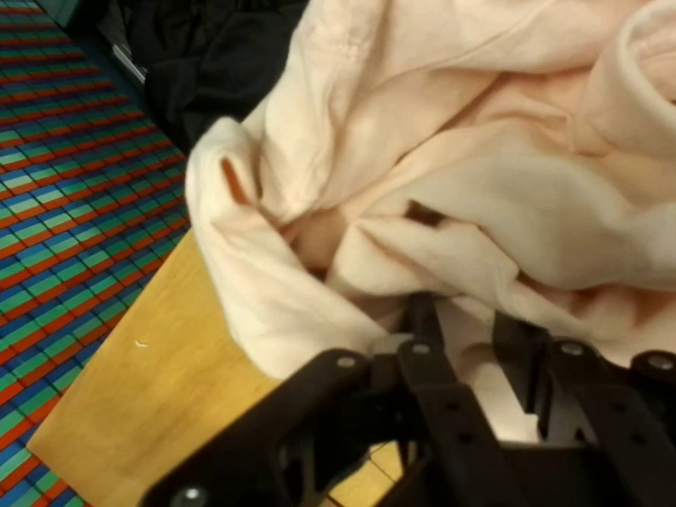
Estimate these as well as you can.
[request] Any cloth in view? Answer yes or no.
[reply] Yes
